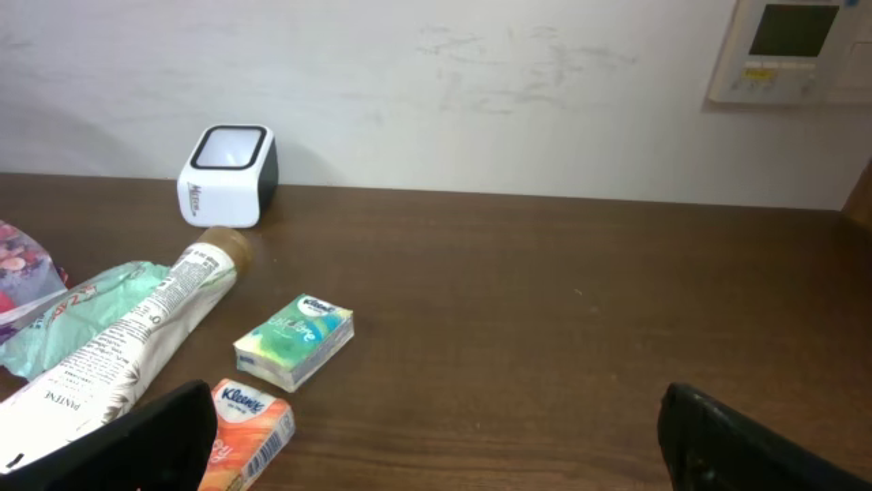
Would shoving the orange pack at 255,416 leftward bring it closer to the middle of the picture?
no
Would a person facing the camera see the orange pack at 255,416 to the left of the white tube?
yes
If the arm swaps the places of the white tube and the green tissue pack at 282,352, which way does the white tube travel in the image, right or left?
right
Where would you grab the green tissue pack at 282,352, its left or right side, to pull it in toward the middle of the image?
right
